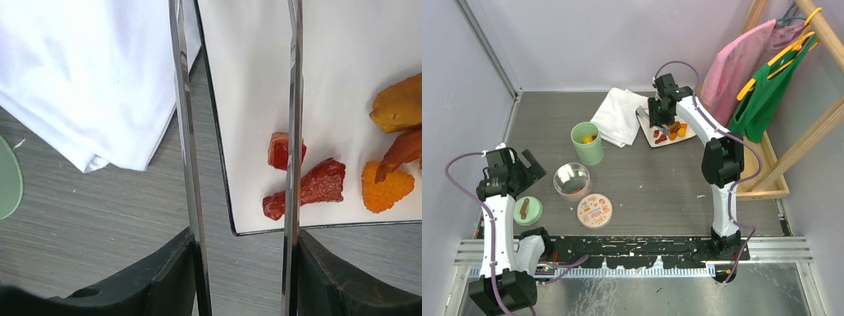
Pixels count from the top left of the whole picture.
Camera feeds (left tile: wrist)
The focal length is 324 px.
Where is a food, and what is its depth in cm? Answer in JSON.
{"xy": [386, 186], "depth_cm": 21.0}
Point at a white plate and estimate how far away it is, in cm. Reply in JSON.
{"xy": [238, 93], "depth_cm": 21.7}
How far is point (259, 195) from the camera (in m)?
0.24
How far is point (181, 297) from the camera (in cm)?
11.0
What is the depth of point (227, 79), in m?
0.21
